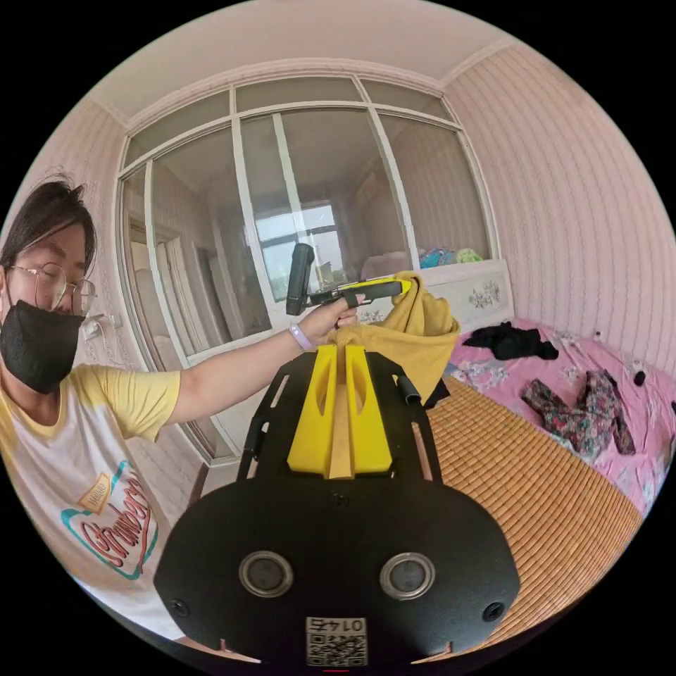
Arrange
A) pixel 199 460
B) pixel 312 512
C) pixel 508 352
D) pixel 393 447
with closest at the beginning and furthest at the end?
1. pixel 312 512
2. pixel 393 447
3. pixel 508 352
4. pixel 199 460

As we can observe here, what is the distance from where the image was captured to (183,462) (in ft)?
3.49

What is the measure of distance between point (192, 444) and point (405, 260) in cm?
203.1

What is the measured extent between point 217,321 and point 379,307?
93.5cm

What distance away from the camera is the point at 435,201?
1.06 metres

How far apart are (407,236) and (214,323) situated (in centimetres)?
124.5

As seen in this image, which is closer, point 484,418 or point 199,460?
point 484,418

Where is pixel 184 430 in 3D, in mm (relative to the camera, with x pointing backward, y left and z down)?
(-1153, 1189, 662)

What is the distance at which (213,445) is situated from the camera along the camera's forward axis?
132.5cm

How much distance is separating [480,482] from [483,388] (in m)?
0.45

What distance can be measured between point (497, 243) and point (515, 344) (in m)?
0.80

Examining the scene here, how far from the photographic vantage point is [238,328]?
3.472ft

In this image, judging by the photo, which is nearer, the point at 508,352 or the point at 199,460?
the point at 508,352

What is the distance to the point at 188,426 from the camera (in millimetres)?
1179

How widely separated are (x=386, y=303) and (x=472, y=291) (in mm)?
648

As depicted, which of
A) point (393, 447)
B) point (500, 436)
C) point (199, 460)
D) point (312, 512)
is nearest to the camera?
point (312, 512)

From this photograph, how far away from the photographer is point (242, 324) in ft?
3.46

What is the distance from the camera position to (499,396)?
24.69 inches

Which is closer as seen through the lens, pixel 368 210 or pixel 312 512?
pixel 312 512

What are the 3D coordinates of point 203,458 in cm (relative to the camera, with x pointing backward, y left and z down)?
(-124.7, 112.9, 95.0)

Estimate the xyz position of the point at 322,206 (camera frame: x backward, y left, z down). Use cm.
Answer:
(-93.8, 8.9, -76.1)

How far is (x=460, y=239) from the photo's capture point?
114.8 centimetres

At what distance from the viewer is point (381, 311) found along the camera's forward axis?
1.01 m
